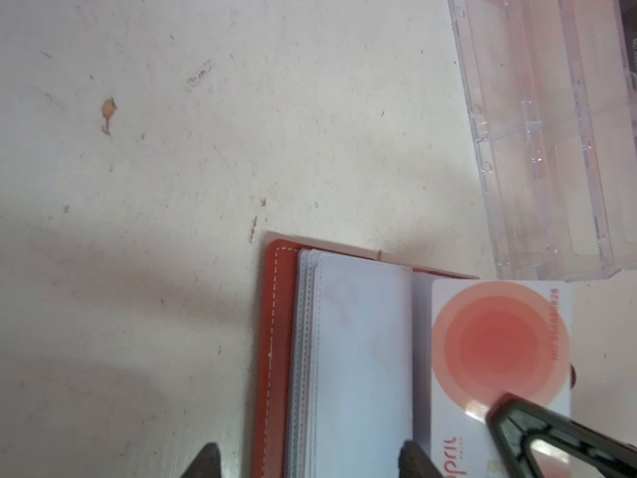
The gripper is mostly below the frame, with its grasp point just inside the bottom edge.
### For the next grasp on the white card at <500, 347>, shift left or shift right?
Right

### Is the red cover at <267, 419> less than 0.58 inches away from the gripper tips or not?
No

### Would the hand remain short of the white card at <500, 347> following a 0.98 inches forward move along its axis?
Yes

